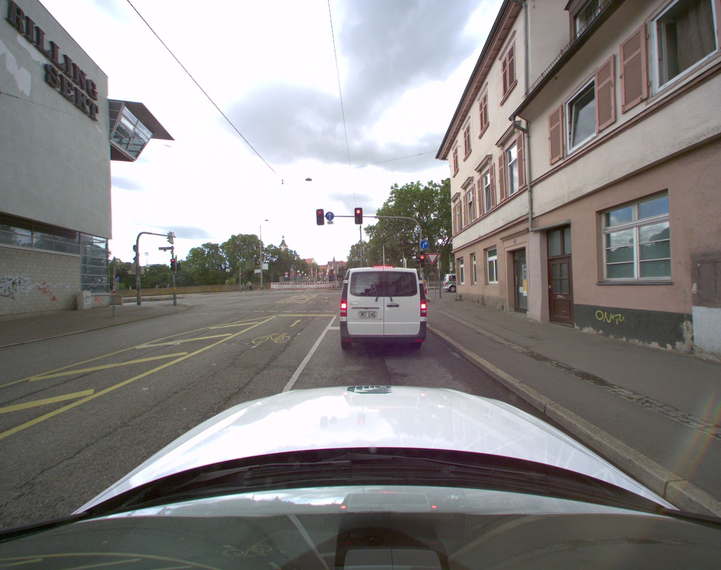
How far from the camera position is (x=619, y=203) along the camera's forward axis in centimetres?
619

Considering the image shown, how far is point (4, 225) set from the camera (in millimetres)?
12790

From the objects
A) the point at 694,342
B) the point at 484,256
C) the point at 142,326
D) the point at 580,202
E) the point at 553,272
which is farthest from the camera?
the point at 484,256

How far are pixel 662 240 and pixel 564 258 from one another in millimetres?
2813

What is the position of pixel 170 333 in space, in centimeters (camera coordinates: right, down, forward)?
(-607, 154, 837)

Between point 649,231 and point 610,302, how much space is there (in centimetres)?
172

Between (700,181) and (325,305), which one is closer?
(700,181)

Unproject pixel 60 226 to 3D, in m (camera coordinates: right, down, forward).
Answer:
(-16.19, -2.99, 14.30)

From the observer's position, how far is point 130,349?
640cm

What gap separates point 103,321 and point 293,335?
428 inches

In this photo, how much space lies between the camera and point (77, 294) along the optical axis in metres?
16.5

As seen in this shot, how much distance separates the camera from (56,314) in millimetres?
14502

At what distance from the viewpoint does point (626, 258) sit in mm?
6280

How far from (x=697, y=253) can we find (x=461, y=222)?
1298 cm

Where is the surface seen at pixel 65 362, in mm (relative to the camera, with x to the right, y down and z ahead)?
(-6093, 1579, 5478)

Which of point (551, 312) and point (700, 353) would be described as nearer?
point (700, 353)

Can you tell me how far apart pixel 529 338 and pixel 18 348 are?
1356 cm

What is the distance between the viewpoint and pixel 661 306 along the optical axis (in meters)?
5.34

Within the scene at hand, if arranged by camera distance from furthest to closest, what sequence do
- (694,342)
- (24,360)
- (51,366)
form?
(24,360) > (51,366) > (694,342)

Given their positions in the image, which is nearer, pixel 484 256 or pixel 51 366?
pixel 51 366

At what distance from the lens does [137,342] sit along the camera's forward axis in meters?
7.21

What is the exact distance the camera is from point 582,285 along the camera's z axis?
286 inches

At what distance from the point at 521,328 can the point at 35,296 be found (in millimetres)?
22638
